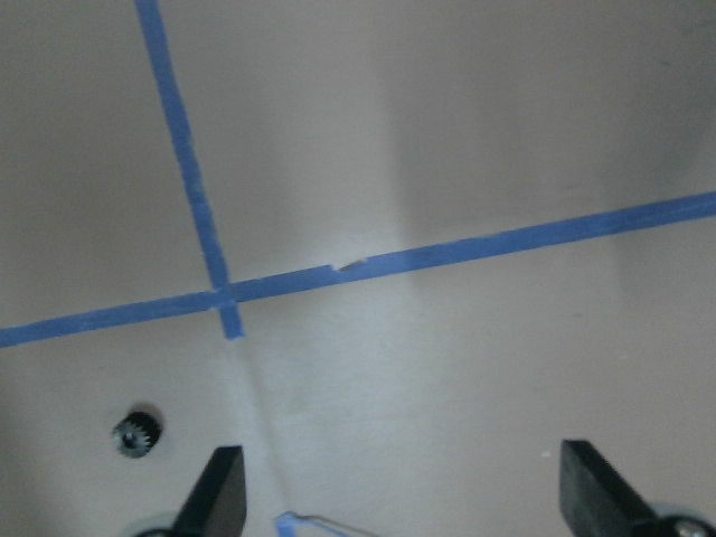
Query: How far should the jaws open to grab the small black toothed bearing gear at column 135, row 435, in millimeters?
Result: 27 millimeters
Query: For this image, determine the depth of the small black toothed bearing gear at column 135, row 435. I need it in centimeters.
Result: 27.1 centimeters
